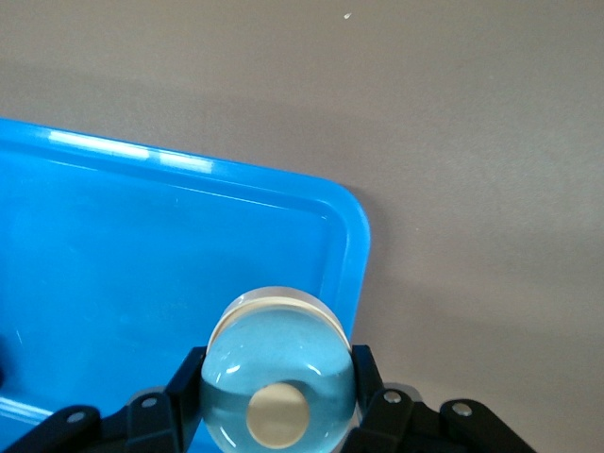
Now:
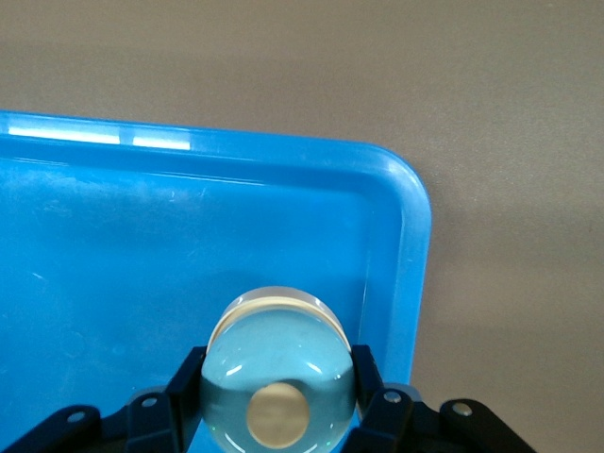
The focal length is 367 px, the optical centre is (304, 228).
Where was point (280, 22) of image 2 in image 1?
[272, 71]
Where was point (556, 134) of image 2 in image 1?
[487, 182]
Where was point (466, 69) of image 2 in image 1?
[418, 122]
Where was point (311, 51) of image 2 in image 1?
[295, 97]
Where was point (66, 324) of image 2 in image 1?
[87, 294]
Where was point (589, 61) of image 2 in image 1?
[518, 126]
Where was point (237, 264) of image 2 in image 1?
[222, 261]
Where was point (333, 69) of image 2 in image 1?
[311, 113]
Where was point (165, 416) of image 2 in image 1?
on the gripper
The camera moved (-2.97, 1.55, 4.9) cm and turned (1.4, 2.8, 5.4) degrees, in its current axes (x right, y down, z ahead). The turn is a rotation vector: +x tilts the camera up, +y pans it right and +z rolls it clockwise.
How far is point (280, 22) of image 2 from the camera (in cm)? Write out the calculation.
Match in image 1: (272, 71)
Lens distortion: small
Corrected for the turn = (272, 71) rotated by (-1.4, -2.8, -5.4) degrees = (240, 85)
Parallax in y = 85 - 22 = 63 px
Pixels from centre = 85 - 228 = -143 px
Depth = (focal length * move down - pixels from centre * move ahead) / parallax = (367 * 1.55 - (-143) * 4.9) / 63 = (568.85 - (-700.7)) / 63 = 1269.55 / 63 = 20.2 cm
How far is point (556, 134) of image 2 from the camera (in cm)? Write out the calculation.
Match in image 1: (487, 182)
Lens distortion: small
Corrected for the turn = (487, 182) rotated by (-1.4, -2.8, -5.4) degrees = (460, 176)
Parallax in x = 460 - 556 = -96 px
Pixels from centre = 460 - 304 = 156 px
Depth = (focal length * move right - pixels from centre * move ahead) / parallax = (367 * (-2.97) - 156 * 4.9) / (-96) = (-1089.99 - 764.4) / (-96) = -1854.39 / (-96) = 19.3 cm
